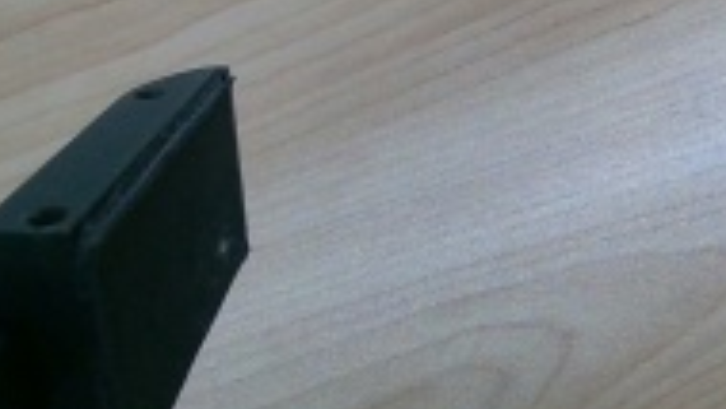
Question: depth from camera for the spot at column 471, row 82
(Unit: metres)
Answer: around 0.18 metres

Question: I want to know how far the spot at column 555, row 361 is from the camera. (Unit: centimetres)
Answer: around 15 centimetres

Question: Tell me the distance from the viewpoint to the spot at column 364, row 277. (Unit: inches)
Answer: around 7 inches

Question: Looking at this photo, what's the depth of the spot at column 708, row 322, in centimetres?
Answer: around 15 centimetres

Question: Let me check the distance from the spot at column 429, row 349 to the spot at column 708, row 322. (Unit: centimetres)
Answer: around 5 centimetres

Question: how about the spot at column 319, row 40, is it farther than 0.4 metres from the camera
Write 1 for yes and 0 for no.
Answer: 0

